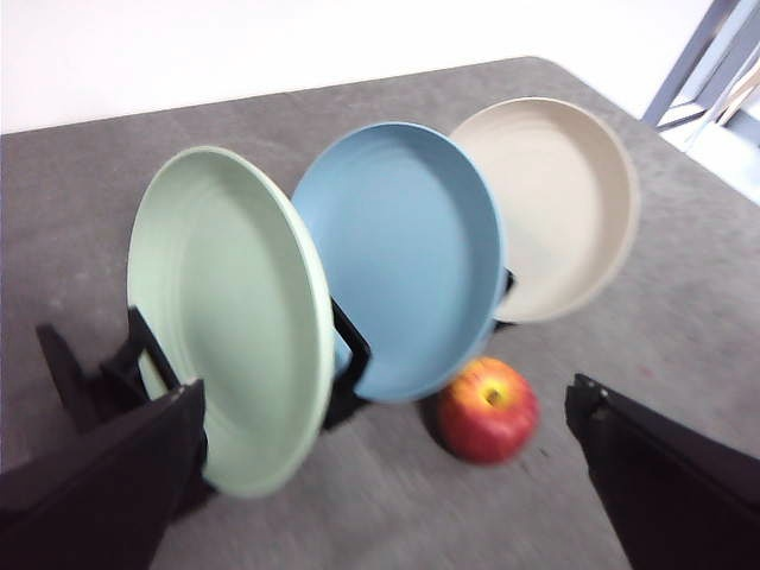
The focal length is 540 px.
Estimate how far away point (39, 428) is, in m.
0.360
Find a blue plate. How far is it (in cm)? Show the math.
Location: (397, 208)
Endpoints: (369, 126), (451, 374)
Size in the image = sqrt((451 - 369)^2 + (374 - 126)^2) = 261 px
True size ≈ 19.2 cm
Distance from the camera = focal length * true size / size in the image = 540 * 19.2 / 261 = 39.7 cm
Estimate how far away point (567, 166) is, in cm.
49.3
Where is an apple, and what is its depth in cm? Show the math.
Location: (489, 404)
Endpoints: (451, 451), (522, 376)
Size in the image = sqrt((522 - 451)^2 + (451 - 376)^2) = 103 px
True size ≈ 7.5 cm
Distance from the camera = focal length * true size / size in the image = 540 * 7.5 / 103 = 39.3 cm
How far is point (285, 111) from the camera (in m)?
0.684
